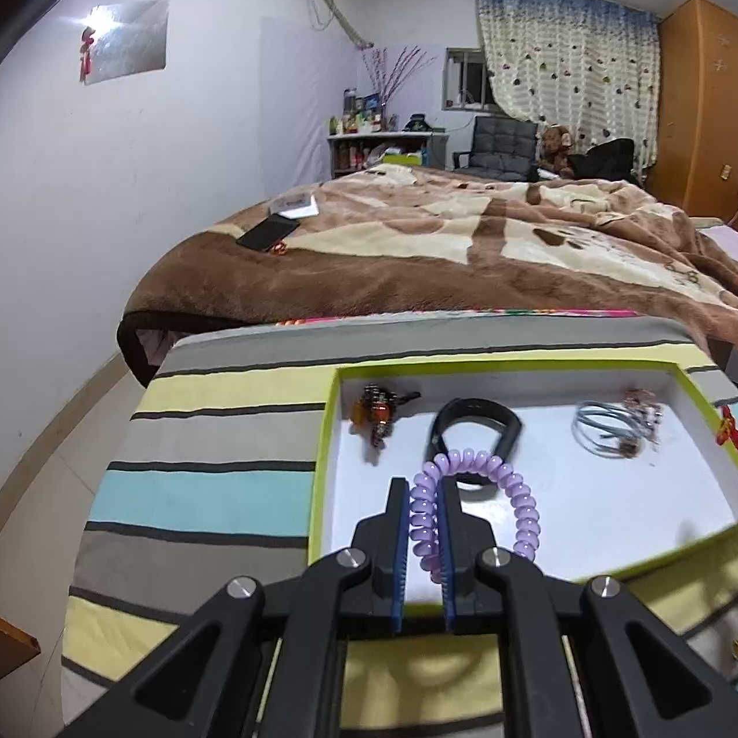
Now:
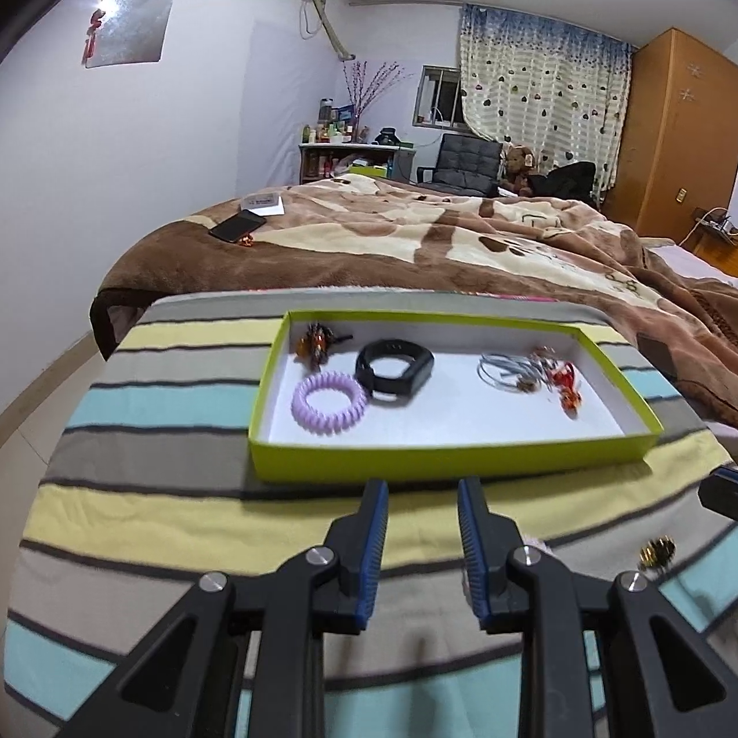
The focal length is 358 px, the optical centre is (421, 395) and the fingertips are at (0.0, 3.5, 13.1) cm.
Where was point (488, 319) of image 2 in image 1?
[577, 361]
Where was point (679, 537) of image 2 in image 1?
out of view
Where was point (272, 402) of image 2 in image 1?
[330, 497]
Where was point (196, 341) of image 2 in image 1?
[228, 401]
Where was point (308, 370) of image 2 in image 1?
[370, 446]
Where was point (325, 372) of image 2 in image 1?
[391, 449]
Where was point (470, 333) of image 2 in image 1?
[558, 379]
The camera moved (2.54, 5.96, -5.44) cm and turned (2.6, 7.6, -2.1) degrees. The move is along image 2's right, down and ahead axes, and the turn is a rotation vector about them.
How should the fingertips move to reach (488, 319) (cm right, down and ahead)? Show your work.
Same point in image 1: (577, 361)
Lens distortion: small
Without the rotation = (577, 361) rotated by (-2.6, -7.6, 2.1) degrees = (524, 383)
Parallax in y = 383 - 319 = 64 px
Pixels from centre = 383 - 395 = -12 px
Depth = (focal length * move down - pixels from centre * move ahead) / parallax = (358 * 5.96 - (-12) * (-5.44)) / 64 = (2133.68 - 65.28) / 64 = 2068.4 / 64 = 32.3 cm
Right of the camera: about 6.2 cm
Down from the camera: about -7.0 cm
Offset = (right, down, depth) - fingertips = (6.2, -7.0, 32.3) - (0.0, 3.5, 13.1) = (6.2, -10.5, 19.2) cm
Between the fingers? no
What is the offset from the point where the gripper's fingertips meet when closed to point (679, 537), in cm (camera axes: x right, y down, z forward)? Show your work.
Same point in image 1: out of view, so can't triangulate
Depth by eye: about 18.6 cm
Right of the camera: about 18.0 cm
Down from the camera: about 9.9 cm
Offset = (right, down, depth) - fingertips = (18.0, 9.9, 18.6) - (0.0, 3.5, 13.1) = (18.0, 6.4, 5.5) cm
Between the fingers? no
